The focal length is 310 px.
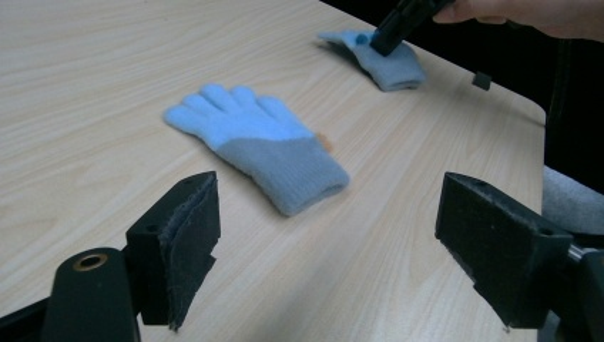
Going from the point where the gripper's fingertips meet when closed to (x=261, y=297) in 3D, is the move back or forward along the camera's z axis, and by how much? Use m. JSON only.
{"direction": "forward", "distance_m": 0.036}

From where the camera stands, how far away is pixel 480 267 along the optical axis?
3.18 inches

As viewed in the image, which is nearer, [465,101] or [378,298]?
[378,298]

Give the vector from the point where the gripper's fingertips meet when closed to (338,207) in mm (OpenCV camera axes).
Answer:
(14, 16, 86)

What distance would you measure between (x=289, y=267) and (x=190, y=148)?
0.104 m

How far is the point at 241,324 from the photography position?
139mm

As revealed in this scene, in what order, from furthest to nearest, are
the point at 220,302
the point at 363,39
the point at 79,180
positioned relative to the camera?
the point at 363,39 > the point at 79,180 > the point at 220,302

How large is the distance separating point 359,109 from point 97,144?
209 millimetres

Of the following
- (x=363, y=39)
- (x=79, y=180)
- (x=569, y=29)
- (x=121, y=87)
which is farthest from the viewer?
(x=363, y=39)

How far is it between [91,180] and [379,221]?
0.565 ft

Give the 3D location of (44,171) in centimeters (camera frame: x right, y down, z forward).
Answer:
(-14.3, 0.0, 17.0)

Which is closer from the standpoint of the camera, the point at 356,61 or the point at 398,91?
the point at 398,91

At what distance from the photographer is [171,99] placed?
0.237 meters

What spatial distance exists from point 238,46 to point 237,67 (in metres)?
0.044

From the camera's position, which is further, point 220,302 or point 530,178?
point 530,178

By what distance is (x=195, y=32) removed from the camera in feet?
1.051

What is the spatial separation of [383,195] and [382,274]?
2.39 inches

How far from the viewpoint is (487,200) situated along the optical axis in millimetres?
78

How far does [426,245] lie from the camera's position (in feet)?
0.633

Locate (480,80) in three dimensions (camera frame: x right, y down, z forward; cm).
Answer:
(22.8, -11.6, 39.2)

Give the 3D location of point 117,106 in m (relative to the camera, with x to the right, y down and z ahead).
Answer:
(-0.131, -0.046, 0.218)

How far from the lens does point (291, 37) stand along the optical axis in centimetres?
36.2

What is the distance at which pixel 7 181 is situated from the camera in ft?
0.529

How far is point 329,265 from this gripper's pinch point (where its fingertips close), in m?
0.071

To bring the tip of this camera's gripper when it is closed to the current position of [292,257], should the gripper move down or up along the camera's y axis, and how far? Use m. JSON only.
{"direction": "down", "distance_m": 0.039}

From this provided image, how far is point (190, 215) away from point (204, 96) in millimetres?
185

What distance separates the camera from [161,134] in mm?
209
